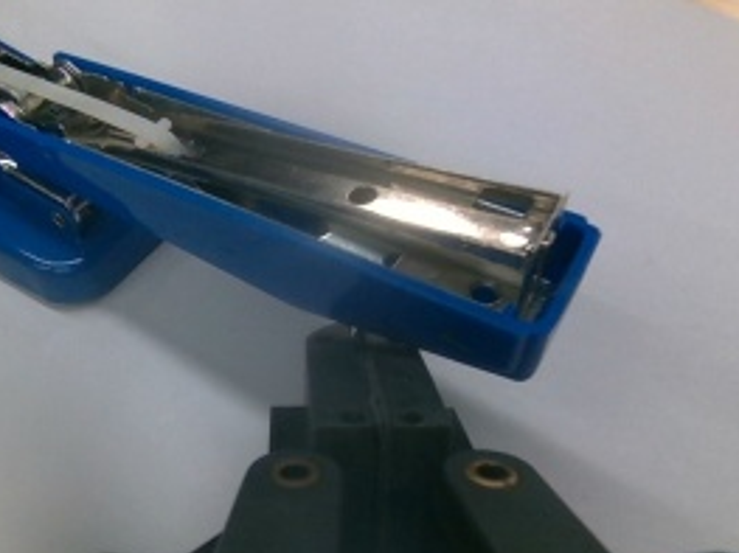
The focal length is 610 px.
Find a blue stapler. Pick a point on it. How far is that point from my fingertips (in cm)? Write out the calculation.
Where the fingertips would meet: pixel (347, 383), depth ≈ 11.2 cm
Blue stapler: pixel (57, 161), depth ≈ 11.5 cm
Ahead = object depth - fingertip depth = 11.5 - 11.2 = 0.3 cm
Right of the fingertips ≈ -5.5 cm
Down from the fingertips ≈ -4.2 cm
Total distance = sqrt(ahead^2 + right^2 + down^2) = sqrt(0.3^2 + (-5.5)^2 + (-4.2)^2) = 6.9 cm
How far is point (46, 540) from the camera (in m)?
0.105
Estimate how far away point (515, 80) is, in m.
0.185
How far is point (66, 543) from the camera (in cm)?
10.4
